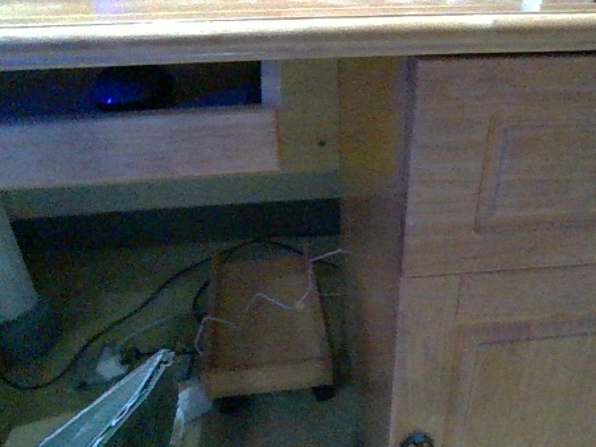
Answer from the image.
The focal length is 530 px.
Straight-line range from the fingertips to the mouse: 35.3 cm.
